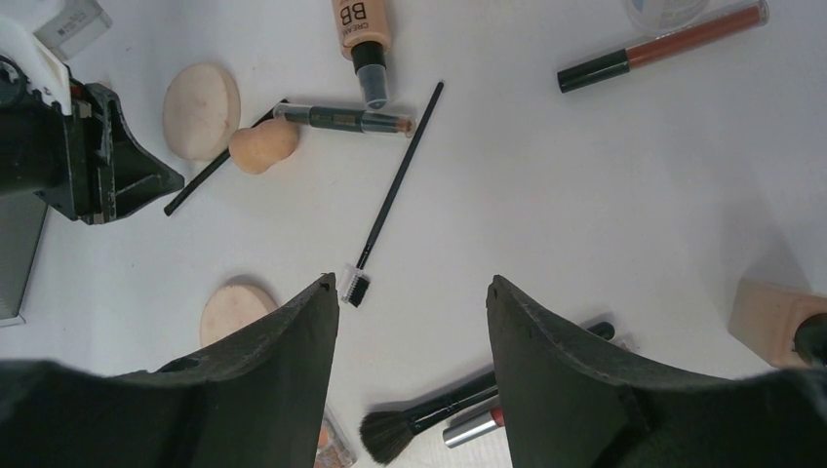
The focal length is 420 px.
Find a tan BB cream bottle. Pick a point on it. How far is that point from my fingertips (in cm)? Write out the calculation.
Where the fingertips would meet: pixel (412, 282), depth ≈ 14.9 cm
Tan BB cream bottle: pixel (366, 39), depth ≈ 28.8 cm
Ahead = object depth - fingertip depth = 28.8 - 14.9 = 13.9 cm
Right of the fingertips ≈ -3.3 cm
Down from the fingertips ≈ -15.1 cm
Distance = √(ahead² + right² + down²) = √(13.9² + (-3.3)² + (-15.1)²) = 20.8 cm
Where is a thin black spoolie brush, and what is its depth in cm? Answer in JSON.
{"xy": [354, 280], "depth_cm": 31.9}
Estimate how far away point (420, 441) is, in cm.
29.8
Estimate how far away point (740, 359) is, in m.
0.223
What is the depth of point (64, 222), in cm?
48.4
